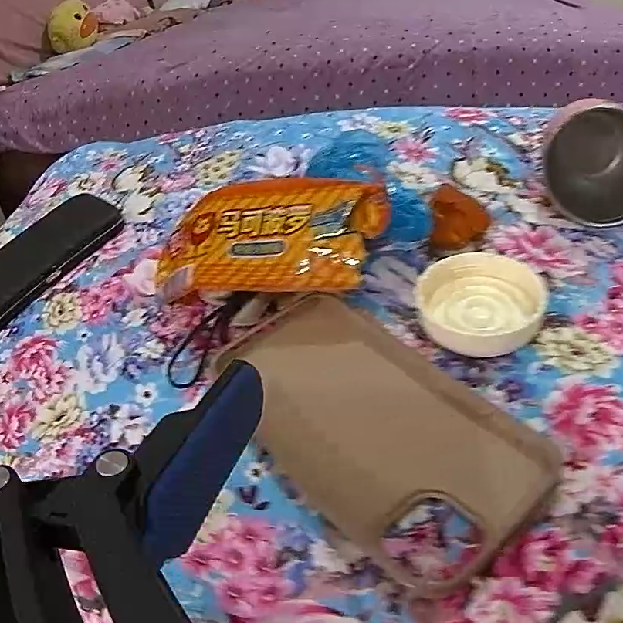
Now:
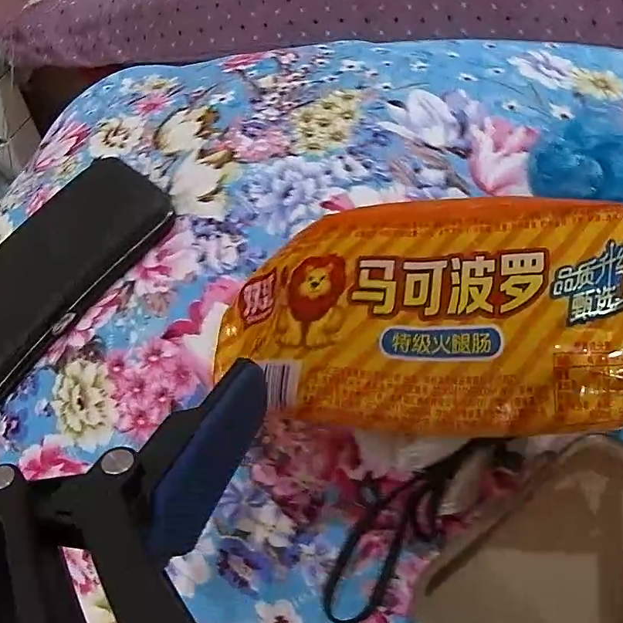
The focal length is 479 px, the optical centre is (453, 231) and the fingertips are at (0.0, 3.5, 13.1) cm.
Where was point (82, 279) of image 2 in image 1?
[65, 254]
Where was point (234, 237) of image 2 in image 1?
[157, 229]
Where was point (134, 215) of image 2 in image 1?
[99, 221]
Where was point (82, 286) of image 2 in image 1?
[65, 257]
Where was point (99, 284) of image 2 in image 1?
[76, 257]
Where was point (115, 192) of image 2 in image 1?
[88, 210]
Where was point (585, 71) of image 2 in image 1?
[387, 122]
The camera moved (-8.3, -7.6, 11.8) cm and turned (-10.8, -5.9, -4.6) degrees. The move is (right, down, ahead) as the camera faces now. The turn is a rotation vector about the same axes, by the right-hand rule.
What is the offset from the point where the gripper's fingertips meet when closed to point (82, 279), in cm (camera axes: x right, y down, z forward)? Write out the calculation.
Same point in image 1: (65, 254)
Lens distortion: too large to triangulate
Depth ≈ 15.7 cm
Right of the camera ≈ -15.7 cm
Down from the camera ≈ 2.1 cm
Offset = (right, down, depth) − fingertips = (-15.7, 2.1, 15.7) − (0.0, 3.5, 13.1) = (-15.7, -1.4, 2.6) cm
Between the fingers? no
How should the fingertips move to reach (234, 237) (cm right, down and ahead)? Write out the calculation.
Same point in image 1: (157, 229)
Lens distortion: large, but it has little effect on this depth
With the camera's turn undone = (157, 229) rotated by (10.8, 5.9, 4.6) degrees = (220, 119)
Shift in y = 119 − 237 = -118 px
Pixels from centre = 119 − 231 = -112 px
Depth = (focal length × move down − pixels from centre × move ahead) ÷ shift = (479 × (-7.6) − (-112) × 11.8) ÷ (-118) = (-3640.4 − (-1321.6)) ÷ (-118) = -2318.8 ÷ (-118) = 19.7 cm
Right of the camera ≈ -9.7 cm
Down from the camera ≈ 0.3 cm
Offset = (right, down, depth) − fingertips = (-9.7, 0.3, 19.7) − (0.0, 3.5, 13.1) = (-9.7, -3.2, 6.6) cm
Between the fingers? no
